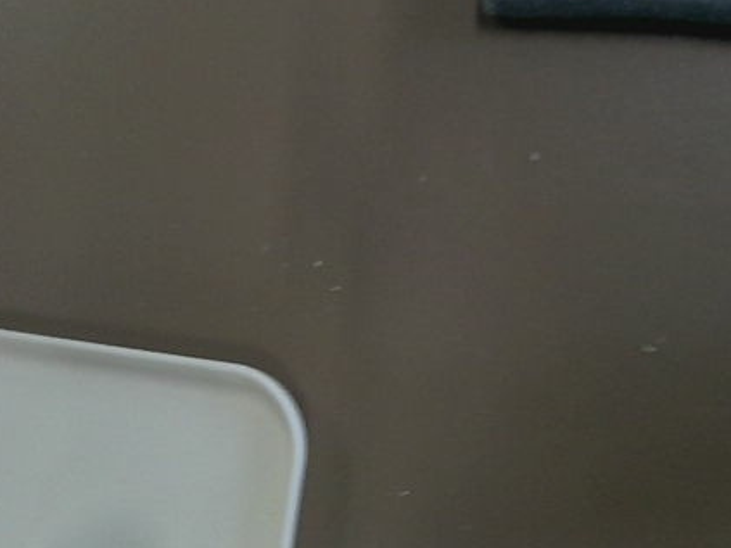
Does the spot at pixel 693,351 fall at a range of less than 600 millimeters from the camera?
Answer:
yes
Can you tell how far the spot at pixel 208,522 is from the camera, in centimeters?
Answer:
33.3 centimeters
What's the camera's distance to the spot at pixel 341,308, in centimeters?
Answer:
32.5 centimeters
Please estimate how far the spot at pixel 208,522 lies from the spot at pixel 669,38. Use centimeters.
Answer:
26.3 centimeters
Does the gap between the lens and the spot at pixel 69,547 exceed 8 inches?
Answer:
yes
